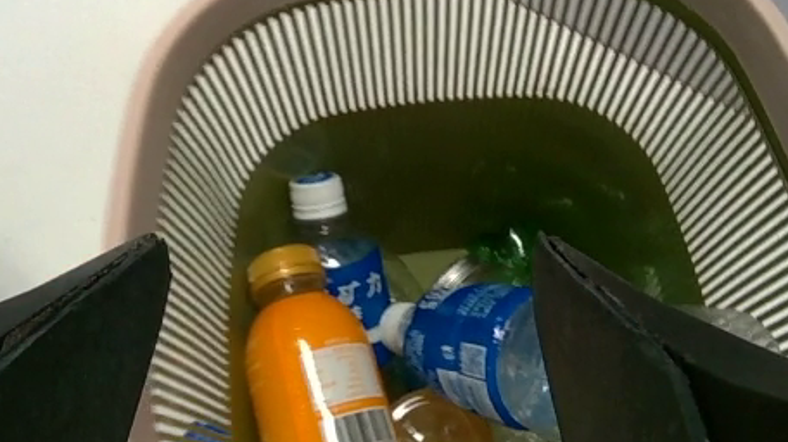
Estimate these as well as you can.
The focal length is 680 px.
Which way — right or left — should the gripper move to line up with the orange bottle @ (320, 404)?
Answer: left
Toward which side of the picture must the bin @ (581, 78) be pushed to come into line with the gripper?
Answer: left
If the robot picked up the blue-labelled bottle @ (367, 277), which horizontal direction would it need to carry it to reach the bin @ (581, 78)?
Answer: right
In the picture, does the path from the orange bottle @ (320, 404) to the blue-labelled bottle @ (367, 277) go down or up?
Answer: up
